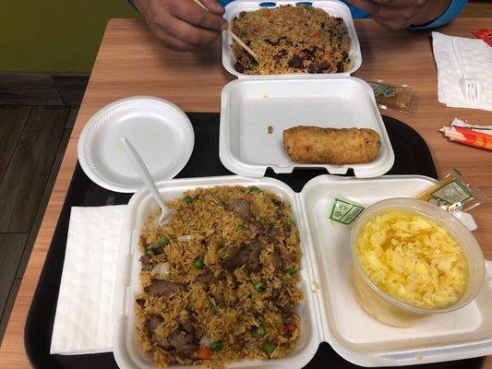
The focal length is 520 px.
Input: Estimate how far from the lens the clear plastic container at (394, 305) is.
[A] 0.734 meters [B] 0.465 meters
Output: B
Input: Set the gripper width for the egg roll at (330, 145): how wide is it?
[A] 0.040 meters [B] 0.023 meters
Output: A
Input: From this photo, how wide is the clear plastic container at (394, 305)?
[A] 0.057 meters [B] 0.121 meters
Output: B
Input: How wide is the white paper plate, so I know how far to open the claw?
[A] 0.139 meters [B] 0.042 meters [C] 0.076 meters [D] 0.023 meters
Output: A
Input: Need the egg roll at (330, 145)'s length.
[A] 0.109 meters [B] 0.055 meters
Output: A
